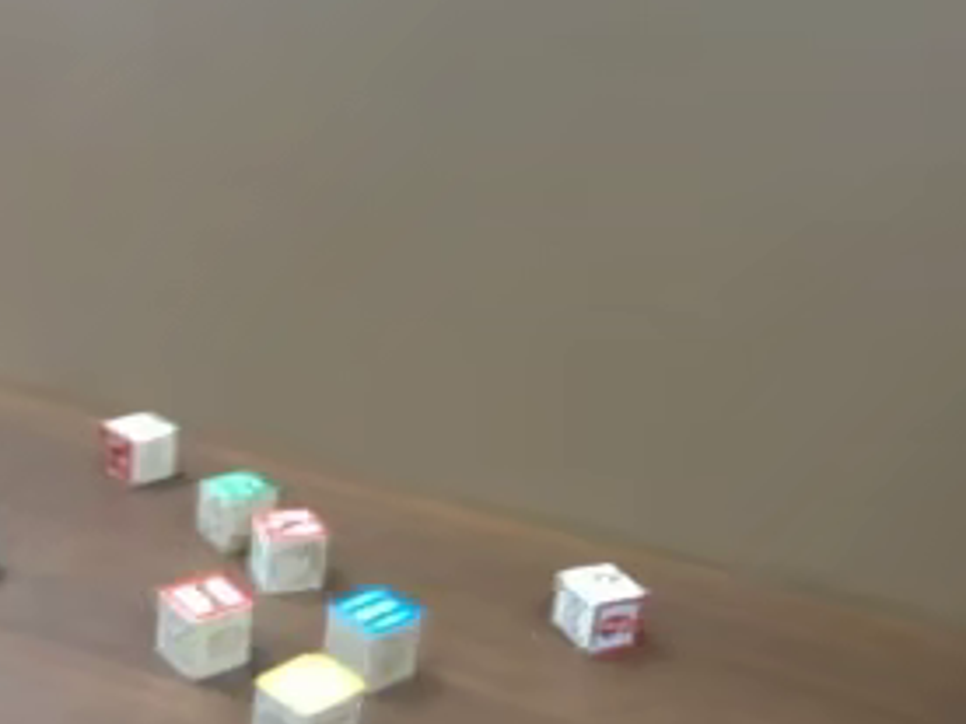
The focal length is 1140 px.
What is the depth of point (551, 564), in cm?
61.5
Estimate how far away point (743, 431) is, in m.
0.617
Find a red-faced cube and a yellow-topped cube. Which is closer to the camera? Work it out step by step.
Red-faced cube: pixel (596, 592), depth: about 53.3 cm
Yellow-topped cube: pixel (309, 690), depth: about 42.4 cm
Depths: 42.4 < 53.3
Closer to the camera: yellow-topped cube
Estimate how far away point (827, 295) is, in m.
0.588
